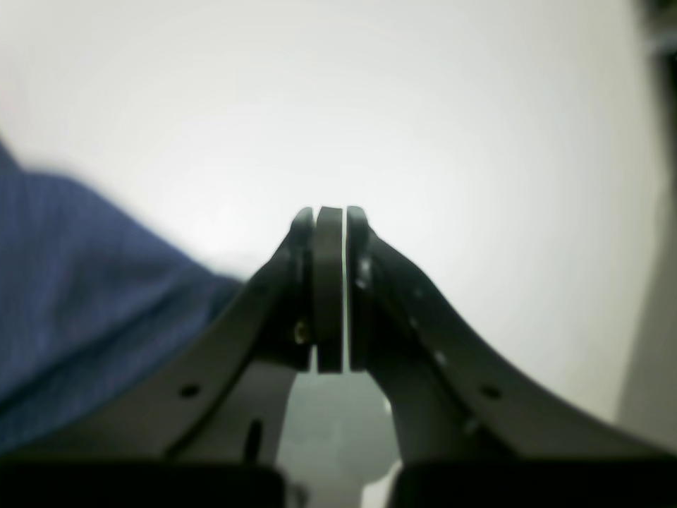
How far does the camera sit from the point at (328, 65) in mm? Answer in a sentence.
I'd say 154 mm.
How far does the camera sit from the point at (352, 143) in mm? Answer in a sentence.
I'd say 157 mm.
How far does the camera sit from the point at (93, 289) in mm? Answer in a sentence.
I'd say 134 mm.
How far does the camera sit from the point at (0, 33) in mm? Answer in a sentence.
I'd say 125 mm.
